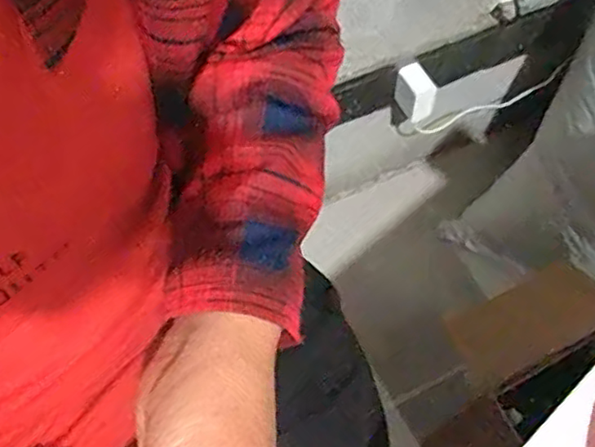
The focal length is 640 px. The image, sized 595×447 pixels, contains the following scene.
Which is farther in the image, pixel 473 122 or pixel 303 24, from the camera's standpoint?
pixel 473 122

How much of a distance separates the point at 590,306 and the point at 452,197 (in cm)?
25.3

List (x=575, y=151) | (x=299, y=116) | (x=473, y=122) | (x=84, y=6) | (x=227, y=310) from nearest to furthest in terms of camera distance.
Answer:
1. (x=84, y=6)
2. (x=227, y=310)
3. (x=299, y=116)
4. (x=575, y=151)
5. (x=473, y=122)

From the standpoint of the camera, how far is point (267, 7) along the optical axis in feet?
0.99

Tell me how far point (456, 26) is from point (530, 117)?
8.96 inches

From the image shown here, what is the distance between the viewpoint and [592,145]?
2.443 feet

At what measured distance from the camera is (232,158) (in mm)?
307

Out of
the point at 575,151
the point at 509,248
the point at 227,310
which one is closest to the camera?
the point at 227,310

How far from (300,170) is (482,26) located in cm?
57.1

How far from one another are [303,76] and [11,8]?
177 millimetres

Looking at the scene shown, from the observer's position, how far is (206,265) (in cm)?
27.8

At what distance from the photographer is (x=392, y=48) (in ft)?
2.44

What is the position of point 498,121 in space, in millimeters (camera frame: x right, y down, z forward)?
(298, -151, 952)

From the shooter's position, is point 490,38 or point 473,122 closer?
point 490,38

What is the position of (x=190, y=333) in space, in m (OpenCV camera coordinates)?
(-0.044, 0.045, 0.263)

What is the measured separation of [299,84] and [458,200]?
667 mm

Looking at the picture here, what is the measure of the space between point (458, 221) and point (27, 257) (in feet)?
2.55

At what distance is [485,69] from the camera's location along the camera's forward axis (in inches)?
34.56

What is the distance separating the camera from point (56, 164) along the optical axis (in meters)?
0.22

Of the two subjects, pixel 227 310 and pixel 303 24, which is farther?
pixel 303 24

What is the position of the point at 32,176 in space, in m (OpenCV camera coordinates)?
(-0.089, -0.016, 0.216)

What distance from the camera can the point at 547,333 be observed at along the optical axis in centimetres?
84.3

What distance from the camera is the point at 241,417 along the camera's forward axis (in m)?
0.24
